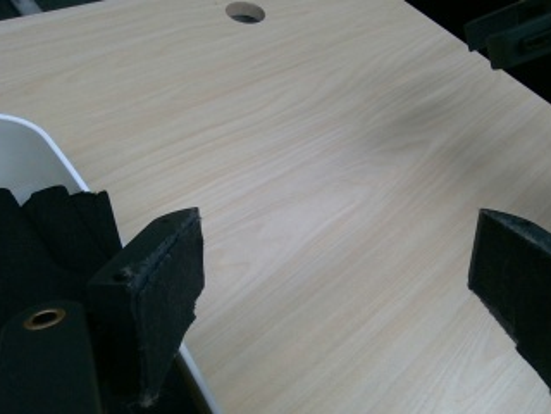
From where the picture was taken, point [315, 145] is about 36 cm away.
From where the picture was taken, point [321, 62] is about 44 cm away.
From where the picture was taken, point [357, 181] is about 34 cm away.
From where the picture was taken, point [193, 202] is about 31 cm away.
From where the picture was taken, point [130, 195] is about 31 cm away.
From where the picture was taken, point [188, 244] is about 9 cm away.
